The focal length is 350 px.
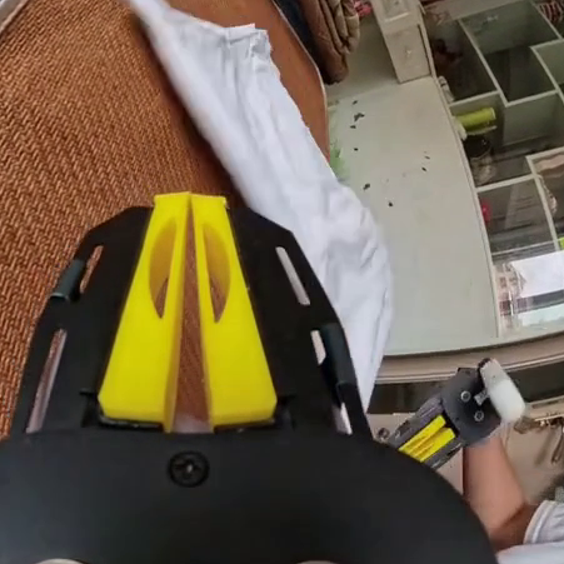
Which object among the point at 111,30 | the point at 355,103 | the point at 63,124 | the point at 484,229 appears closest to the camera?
the point at 63,124

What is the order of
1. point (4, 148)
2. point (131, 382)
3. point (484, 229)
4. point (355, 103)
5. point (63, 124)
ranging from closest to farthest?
point (131, 382)
point (4, 148)
point (63, 124)
point (484, 229)
point (355, 103)

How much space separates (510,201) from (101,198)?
243.7 cm

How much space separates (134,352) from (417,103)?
8.278 feet

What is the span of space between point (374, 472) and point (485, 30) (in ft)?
10.850

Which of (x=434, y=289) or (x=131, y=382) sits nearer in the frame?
(x=131, y=382)

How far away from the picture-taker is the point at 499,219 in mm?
2132

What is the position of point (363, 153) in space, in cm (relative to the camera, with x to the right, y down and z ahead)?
(55.5, -80.5, 219.0)

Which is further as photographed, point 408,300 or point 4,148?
point 408,300

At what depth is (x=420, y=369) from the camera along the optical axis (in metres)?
1.910

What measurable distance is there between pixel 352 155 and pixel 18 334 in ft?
7.522

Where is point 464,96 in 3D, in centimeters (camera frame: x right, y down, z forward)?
(140.7, -122.6, 219.8)

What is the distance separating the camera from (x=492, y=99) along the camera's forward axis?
195.1cm

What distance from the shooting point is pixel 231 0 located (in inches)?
21.04

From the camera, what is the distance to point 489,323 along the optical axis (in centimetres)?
176.2

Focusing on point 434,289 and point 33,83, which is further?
point 434,289

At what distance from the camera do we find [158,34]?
0.297 meters

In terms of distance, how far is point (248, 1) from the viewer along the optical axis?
604 mm

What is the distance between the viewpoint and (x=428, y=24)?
6.789 ft

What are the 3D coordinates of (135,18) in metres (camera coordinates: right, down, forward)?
(-0.153, -0.292, 0.293)

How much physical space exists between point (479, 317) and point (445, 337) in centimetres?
20.7

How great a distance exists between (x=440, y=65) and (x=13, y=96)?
295.5 centimetres

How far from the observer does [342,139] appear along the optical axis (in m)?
2.260
